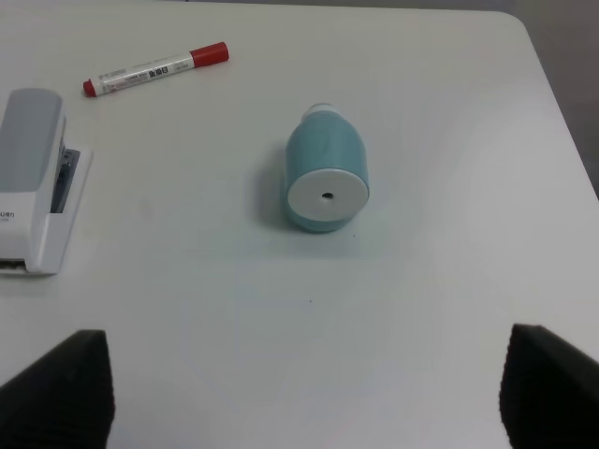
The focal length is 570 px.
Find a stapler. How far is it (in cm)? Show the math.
Pixel: (33, 178)
Endpoints: (45, 90), (45, 273)
Size in the image = 273 - 90 = 183 px
Actual size ~ 13.8 cm
Distance = focal length * actual size / size in the image = 570 * 13.8 / 183 = 43.0 cm
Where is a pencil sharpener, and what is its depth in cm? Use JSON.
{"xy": [326, 180], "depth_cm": 40.0}
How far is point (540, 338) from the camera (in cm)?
10.6
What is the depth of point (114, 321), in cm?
41.1
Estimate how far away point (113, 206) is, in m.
0.471
